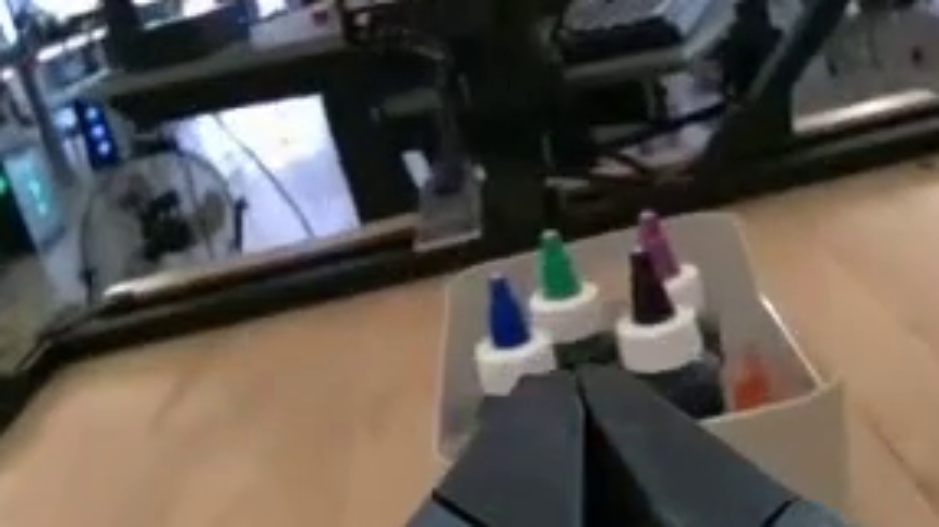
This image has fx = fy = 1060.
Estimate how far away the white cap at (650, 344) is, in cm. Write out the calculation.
True size ≈ 2.8 cm
Edges: (621, 349), (698, 336)
Apparent size = √((698 - 621)² + (349 - 336)²) = 78 px
Distance from the camera = focal length · true size / apparent size = 1060 · 2.8 / 78 = 38.1 cm
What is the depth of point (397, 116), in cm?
116.3
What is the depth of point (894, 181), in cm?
71.5
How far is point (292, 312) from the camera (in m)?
0.774
